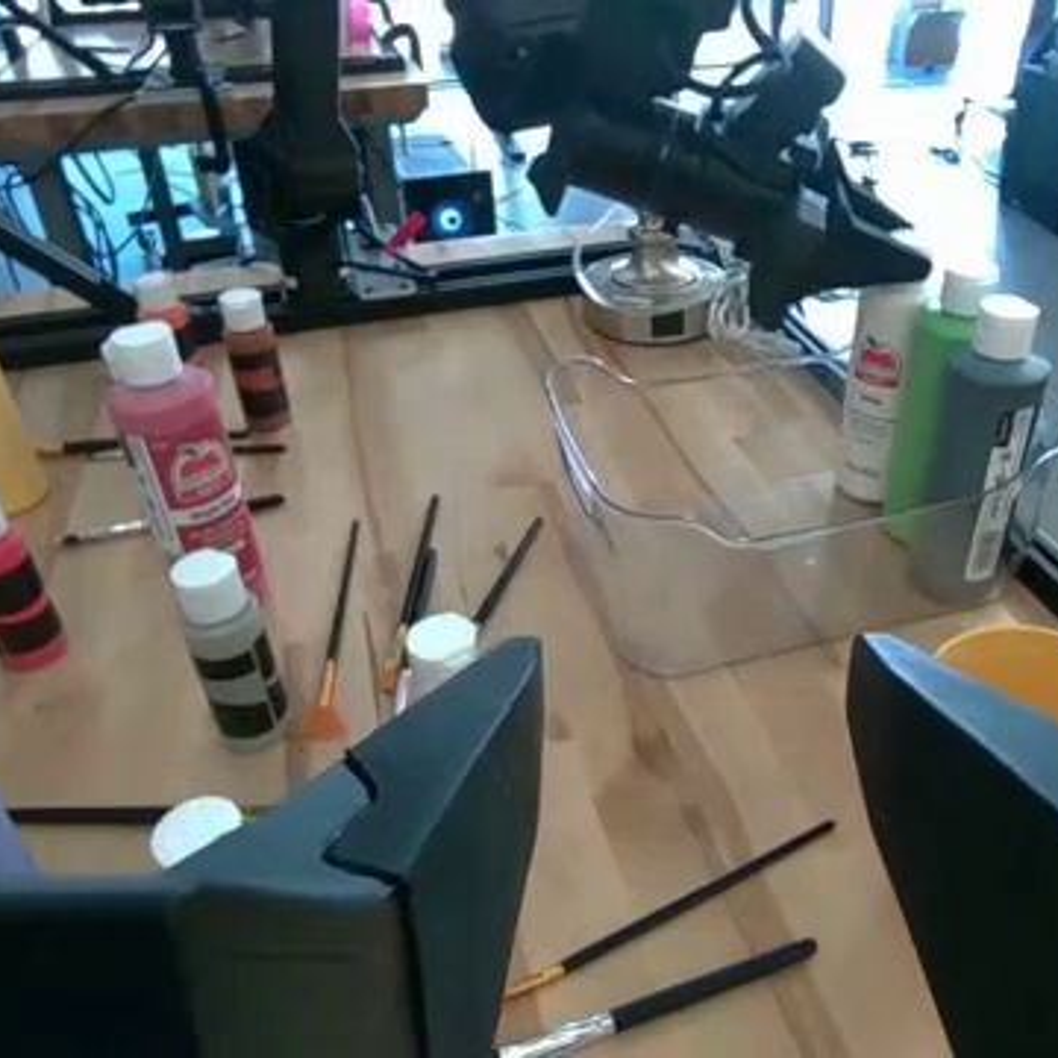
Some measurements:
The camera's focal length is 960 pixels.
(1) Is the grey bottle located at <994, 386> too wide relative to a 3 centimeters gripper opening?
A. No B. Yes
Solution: B.
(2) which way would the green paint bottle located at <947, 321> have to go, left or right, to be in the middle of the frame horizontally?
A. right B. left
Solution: B.
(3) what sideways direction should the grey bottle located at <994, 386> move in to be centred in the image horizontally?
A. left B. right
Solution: A.
